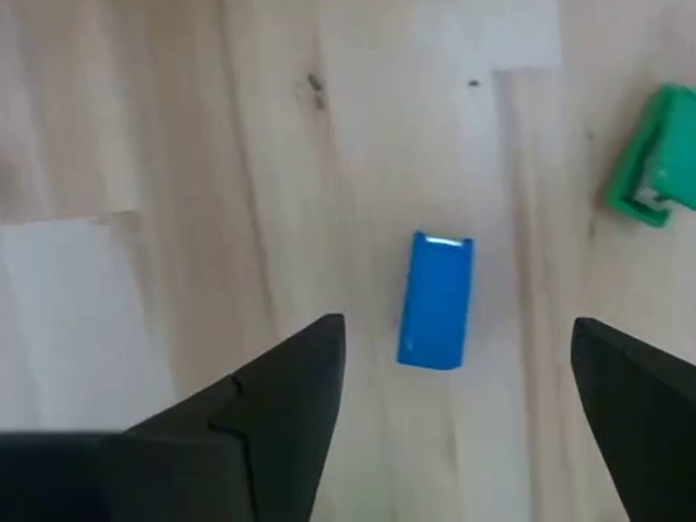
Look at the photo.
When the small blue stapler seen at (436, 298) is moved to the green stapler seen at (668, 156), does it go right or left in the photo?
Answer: right
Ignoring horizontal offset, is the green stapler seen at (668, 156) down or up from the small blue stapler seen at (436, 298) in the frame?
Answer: up
